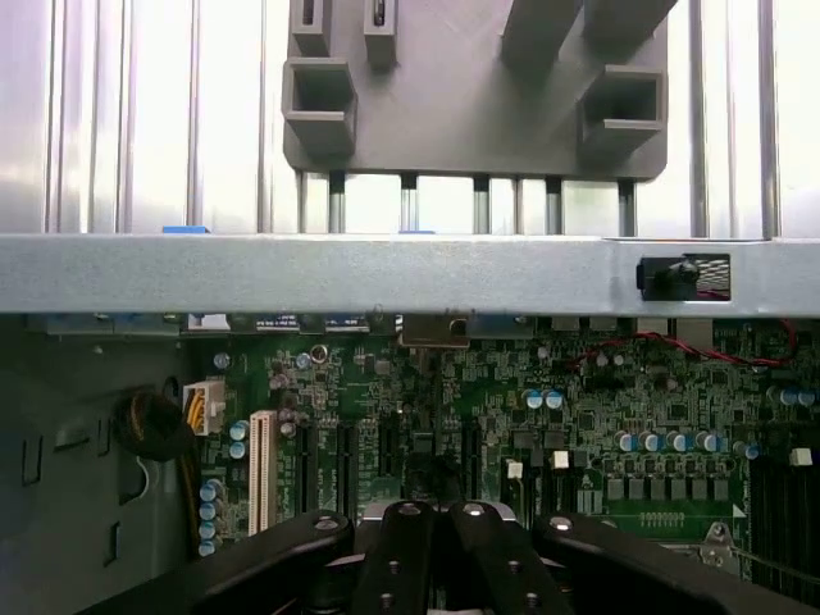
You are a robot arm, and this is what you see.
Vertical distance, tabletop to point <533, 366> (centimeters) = 2.1
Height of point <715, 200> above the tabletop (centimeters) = 0.0
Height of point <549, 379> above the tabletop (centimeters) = 2.1
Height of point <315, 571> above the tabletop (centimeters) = 17.9
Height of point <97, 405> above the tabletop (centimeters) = 9.1
